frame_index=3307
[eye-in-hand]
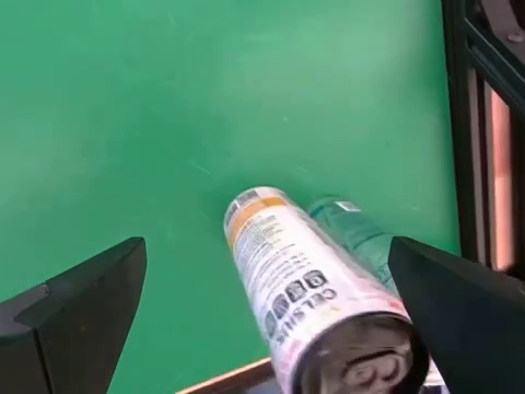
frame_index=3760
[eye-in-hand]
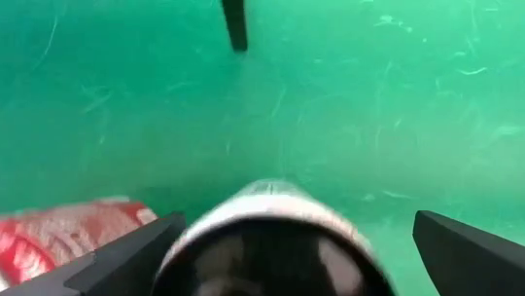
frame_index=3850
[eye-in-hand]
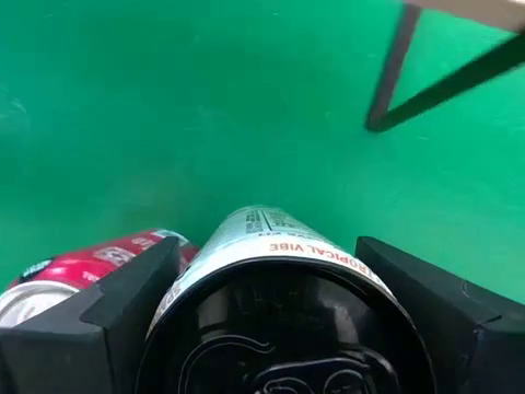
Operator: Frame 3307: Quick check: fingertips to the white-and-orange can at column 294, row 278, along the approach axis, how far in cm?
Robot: 4.6 centimeters.
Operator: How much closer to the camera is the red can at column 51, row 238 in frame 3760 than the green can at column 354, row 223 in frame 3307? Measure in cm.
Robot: 12.9 centimeters.
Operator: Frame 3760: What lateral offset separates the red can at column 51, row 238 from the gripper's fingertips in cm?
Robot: Left: 10.4 centimeters.
